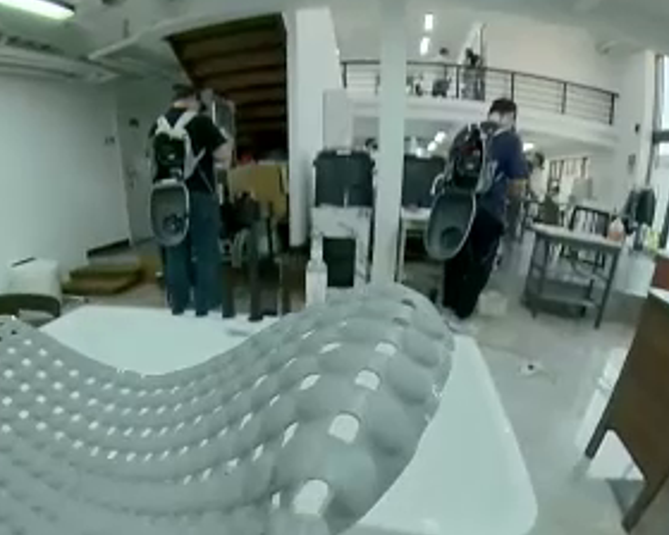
Is the distance from the camera to the surface at (20, 127) greater than the distance to the surface at (115, 261)?
=> no
Please tell me whether the surface at (388, 87) or the surface at (91, 130) is farther from the camera.
=> the surface at (91, 130)
Looking at this photo, what's the depth of the surface at (89, 283)? Give it in cm.
=> 342 cm
